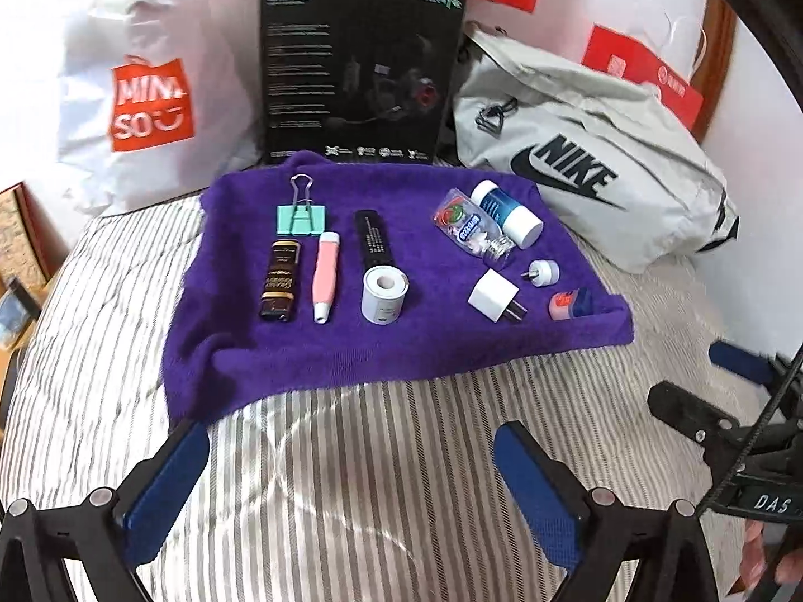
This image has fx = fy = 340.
> Width across the tape roll at 385,284, please. (Unit: m)
0.027 metres
> Let me know the length of the tape roll at 385,284. (Unit: m)
0.041 metres
> How much distance separates the camera from the tape roll at 385,284, in m?
0.236 metres
